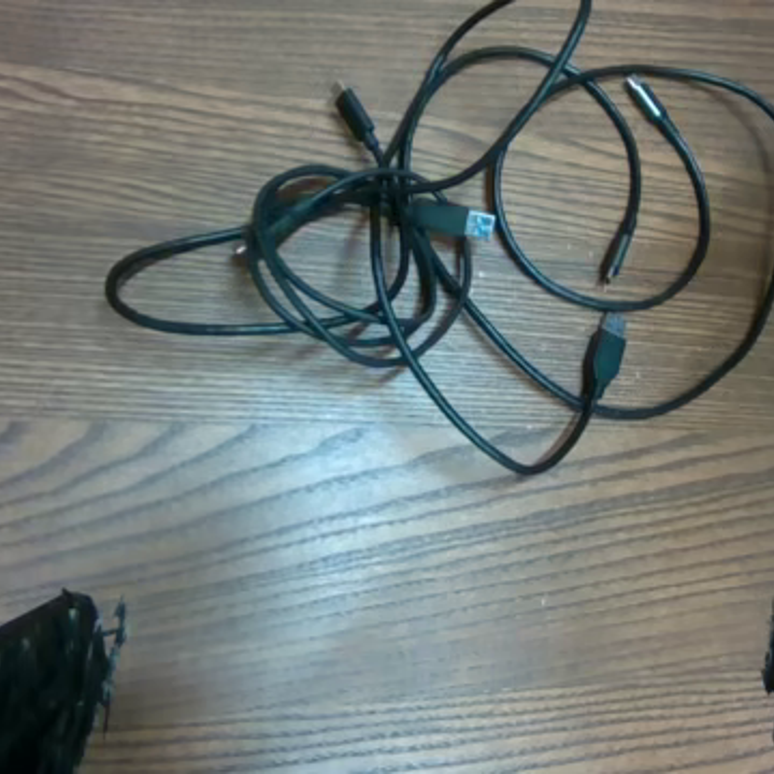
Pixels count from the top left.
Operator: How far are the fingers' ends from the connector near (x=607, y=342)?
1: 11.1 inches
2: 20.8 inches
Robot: 1
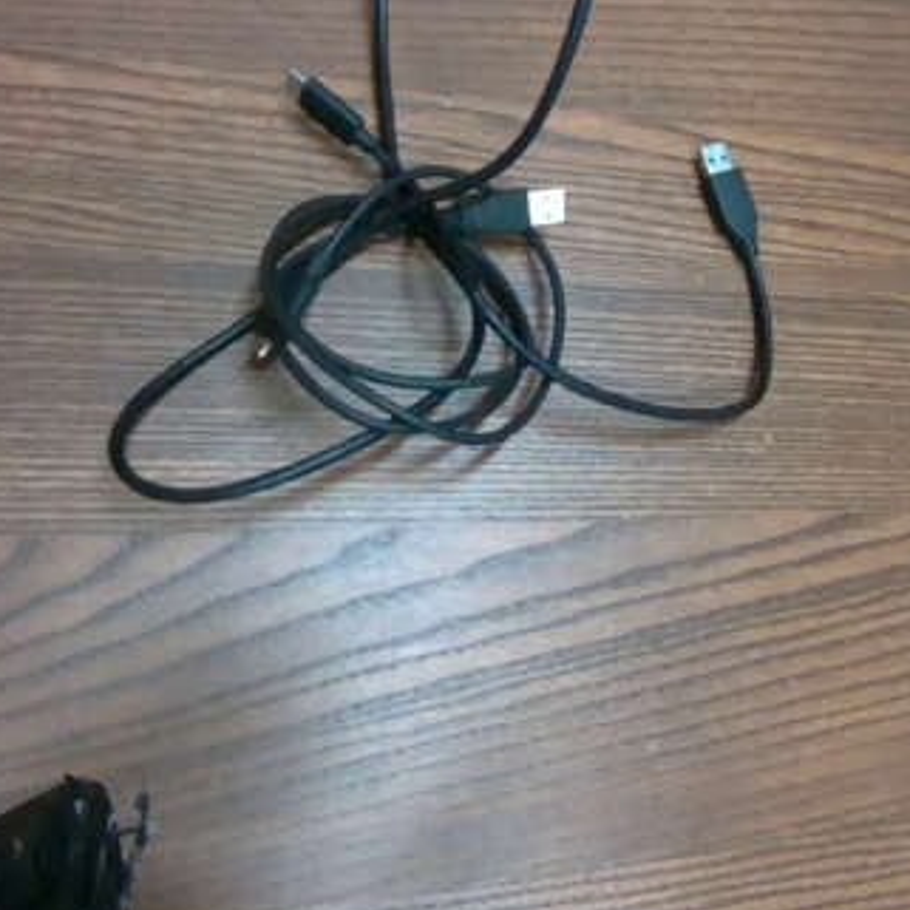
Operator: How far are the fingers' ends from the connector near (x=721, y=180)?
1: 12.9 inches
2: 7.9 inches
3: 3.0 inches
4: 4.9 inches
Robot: 1
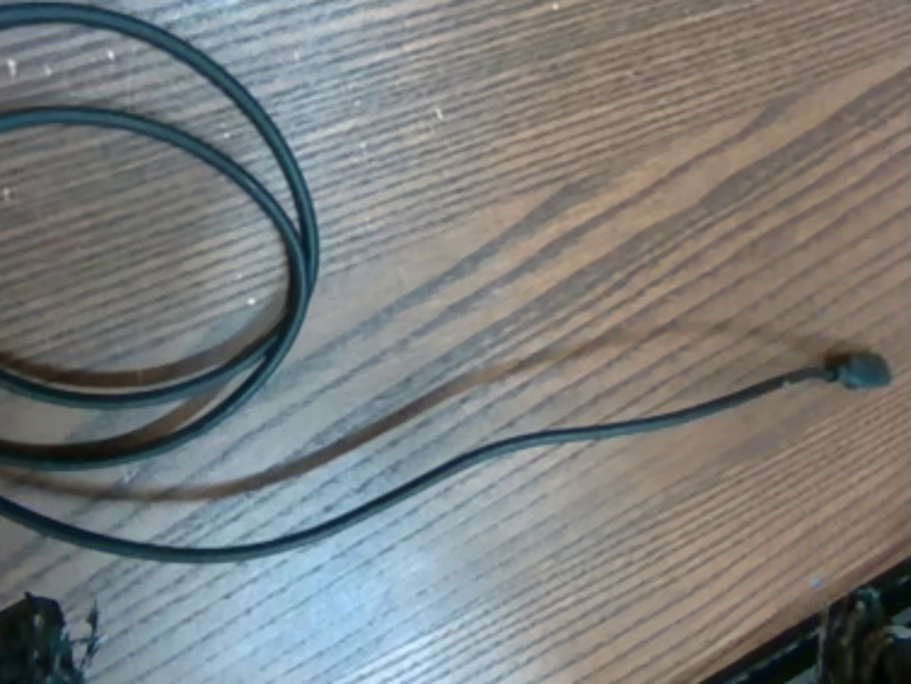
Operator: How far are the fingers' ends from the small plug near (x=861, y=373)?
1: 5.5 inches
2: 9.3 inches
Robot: 2
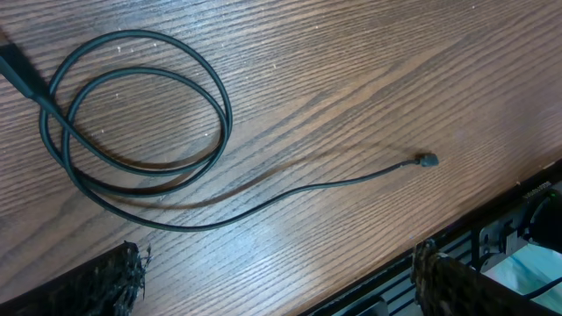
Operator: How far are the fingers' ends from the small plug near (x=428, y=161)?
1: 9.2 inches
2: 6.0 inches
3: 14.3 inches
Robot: 1
